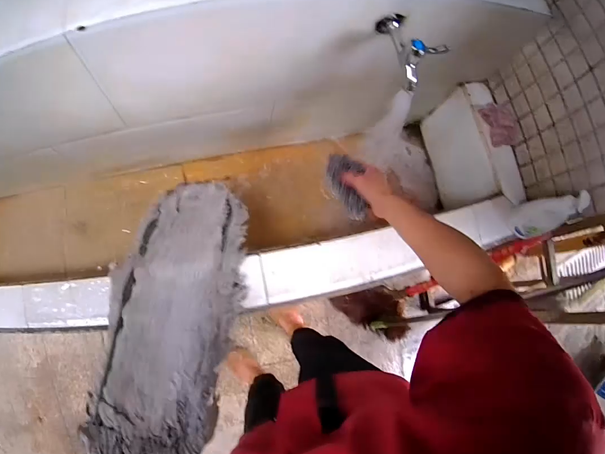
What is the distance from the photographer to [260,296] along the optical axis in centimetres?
55.7

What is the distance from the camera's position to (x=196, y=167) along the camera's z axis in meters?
0.84

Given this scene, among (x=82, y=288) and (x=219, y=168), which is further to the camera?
(x=219, y=168)

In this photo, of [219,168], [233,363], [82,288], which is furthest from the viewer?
[233,363]

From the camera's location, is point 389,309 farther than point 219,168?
Yes

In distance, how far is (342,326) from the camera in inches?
53.25

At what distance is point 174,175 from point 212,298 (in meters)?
0.45

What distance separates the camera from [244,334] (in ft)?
4.16

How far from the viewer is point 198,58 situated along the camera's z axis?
1.472 feet

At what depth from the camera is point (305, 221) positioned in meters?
0.90

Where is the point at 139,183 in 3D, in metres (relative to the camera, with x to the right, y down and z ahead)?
(-0.399, -0.103, 0.782)

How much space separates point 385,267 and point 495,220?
0.28 metres

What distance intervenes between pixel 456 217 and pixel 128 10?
0.69 m

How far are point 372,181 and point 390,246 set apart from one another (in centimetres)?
13.2

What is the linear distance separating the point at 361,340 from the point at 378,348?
0.10 metres

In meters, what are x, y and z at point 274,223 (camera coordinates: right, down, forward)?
(-0.070, -0.009, 0.885)

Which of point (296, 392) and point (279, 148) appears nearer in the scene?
point (296, 392)

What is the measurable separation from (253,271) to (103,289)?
0.847 feet

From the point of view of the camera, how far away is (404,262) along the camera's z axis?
0.63 meters

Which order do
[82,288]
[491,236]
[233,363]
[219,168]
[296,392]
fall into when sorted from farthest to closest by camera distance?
[233,363], [219,168], [491,236], [296,392], [82,288]

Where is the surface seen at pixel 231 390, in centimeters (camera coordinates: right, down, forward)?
(-24.4, 64.4, 122.9)

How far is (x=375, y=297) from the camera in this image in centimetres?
129.0

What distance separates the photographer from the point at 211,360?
0.43 m
